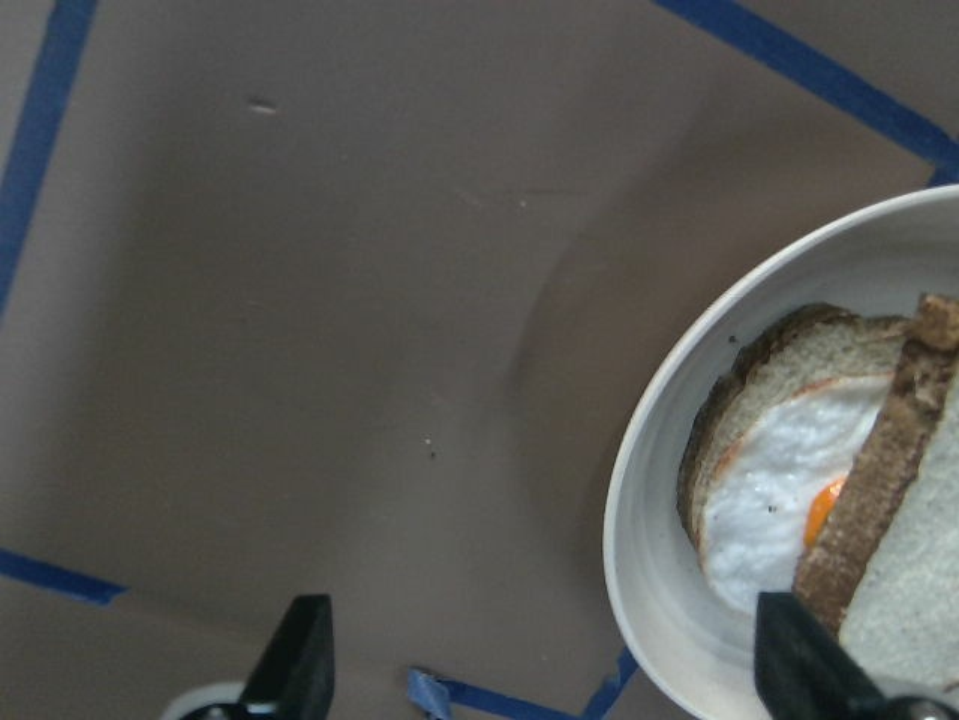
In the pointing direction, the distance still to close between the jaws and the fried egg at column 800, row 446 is 5.2 cm.
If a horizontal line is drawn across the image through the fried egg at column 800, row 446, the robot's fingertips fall below it.
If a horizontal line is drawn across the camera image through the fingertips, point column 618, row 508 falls above it.
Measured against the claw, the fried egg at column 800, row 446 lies right.
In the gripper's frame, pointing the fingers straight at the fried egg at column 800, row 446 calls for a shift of 8.2 cm to the right and 2.7 cm up.
